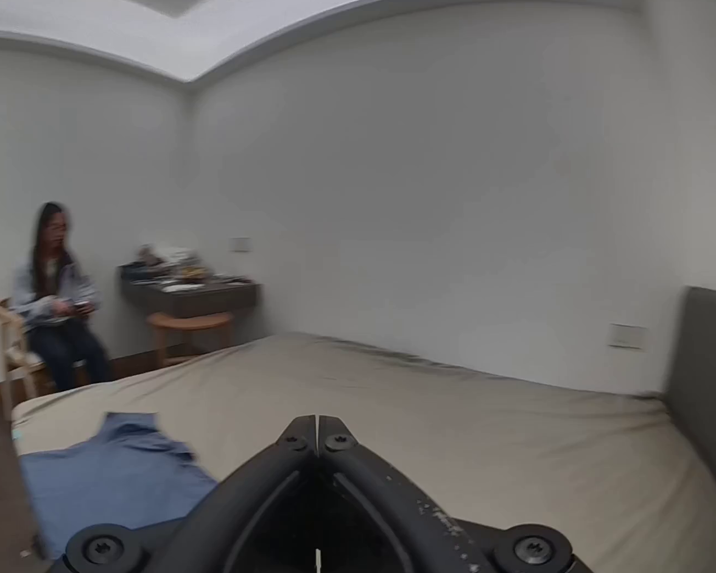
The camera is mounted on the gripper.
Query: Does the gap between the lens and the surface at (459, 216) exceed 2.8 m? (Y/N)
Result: N
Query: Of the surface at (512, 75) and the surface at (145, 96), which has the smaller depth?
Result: Closer: the surface at (512, 75)
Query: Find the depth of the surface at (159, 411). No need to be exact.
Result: The camera is 0.78 m from the surface at (159, 411).
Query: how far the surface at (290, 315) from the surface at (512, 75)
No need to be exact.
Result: It's about 1.75 m.
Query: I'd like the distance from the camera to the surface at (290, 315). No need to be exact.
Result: Roughly 1.82 m from the viewpoint.
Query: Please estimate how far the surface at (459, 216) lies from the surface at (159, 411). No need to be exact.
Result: Approximately 1.38 m.
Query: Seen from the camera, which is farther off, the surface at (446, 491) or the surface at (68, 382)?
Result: The surface at (68, 382), I'd say.
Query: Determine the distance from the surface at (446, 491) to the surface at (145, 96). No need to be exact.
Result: 2.99 m
